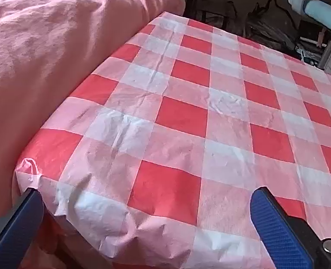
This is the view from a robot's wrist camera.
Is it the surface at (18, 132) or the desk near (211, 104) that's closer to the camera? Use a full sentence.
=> Comparing how far the surface at (18, 132) and the desk near (211, 104) are from the camera, the nearer is the surface at (18, 132).
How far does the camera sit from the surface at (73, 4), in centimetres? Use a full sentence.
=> Seen from the camera, the surface at (73, 4) lies at a depth of 35.2 centimetres.
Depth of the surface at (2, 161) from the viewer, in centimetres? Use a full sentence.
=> The distance between the lens and the surface at (2, 161) is 19.2 centimetres.
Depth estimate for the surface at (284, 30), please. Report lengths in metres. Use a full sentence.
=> Along the camera's viewing axis, the surface at (284, 30) is 1.491 metres out.
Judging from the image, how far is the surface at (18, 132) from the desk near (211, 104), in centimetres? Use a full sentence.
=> The straight-line distance between the surface at (18, 132) and the desk near (211, 104) is 22.6 centimetres.
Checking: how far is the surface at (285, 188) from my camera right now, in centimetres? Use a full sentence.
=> The surface at (285, 188) has a depth from the camera of 24.9 centimetres.
